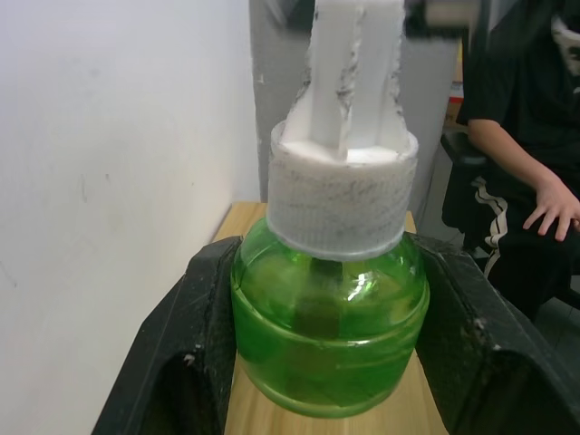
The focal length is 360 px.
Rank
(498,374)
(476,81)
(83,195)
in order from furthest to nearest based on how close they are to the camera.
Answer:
(476,81)
(83,195)
(498,374)

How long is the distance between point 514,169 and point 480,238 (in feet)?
0.69

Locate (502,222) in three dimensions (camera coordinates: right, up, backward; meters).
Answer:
(0.559, -0.018, -0.926)

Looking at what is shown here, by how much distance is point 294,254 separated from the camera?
6.7 cm

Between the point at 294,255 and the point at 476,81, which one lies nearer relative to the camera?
the point at 294,255

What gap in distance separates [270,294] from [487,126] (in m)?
1.03

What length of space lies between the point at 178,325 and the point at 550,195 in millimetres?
1016

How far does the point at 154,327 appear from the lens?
6.2 centimetres

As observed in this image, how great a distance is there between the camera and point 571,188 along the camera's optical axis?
0.92 metres

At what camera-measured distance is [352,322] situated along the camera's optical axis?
65mm

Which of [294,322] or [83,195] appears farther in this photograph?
[83,195]

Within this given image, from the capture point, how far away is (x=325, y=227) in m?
0.06

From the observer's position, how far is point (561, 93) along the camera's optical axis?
2.875 feet

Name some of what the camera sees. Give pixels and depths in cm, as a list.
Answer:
- seated person [526,173]: 87.4 cm
- bottle [331,317]: 6.4 cm

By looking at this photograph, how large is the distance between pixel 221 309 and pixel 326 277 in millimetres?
21

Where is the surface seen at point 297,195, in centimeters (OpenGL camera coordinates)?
(0.2, 0.3, -6.0)

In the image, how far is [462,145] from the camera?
0.98 m

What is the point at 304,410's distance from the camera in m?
0.07
